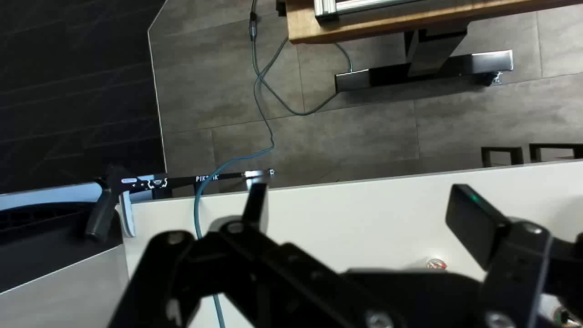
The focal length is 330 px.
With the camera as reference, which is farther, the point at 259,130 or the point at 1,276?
the point at 259,130

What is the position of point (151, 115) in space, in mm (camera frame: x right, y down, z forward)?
(-709, -246, 1662)

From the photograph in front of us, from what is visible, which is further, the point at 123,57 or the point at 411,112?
the point at 123,57

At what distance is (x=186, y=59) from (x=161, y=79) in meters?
0.175

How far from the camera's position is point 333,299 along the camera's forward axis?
0.246 ft

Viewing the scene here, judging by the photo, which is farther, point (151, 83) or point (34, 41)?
point (34, 41)

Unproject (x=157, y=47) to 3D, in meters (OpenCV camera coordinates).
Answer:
(-0.684, -0.592, 1.679)

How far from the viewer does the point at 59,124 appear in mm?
1793

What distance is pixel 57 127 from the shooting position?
179.9 centimetres

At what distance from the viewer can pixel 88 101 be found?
174.1 centimetres

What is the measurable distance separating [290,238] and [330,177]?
2.805 ft

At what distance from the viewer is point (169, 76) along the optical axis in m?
1.668

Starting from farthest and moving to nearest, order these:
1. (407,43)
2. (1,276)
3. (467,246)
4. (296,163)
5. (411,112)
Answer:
(296,163)
(411,112)
(407,43)
(1,276)
(467,246)

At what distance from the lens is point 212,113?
1.616 m

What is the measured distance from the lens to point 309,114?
4.852 ft

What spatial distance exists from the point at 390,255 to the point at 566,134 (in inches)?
42.29

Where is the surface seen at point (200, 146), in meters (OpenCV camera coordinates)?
(-0.459, -0.095, 1.641)

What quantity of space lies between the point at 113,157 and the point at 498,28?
1.825m

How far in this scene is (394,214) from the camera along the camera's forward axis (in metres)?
0.577

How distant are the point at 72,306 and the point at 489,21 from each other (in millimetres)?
1527

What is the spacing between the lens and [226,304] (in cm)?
67.2

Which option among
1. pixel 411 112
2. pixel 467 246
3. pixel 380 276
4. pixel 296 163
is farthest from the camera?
pixel 296 163

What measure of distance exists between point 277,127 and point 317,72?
30.3cm
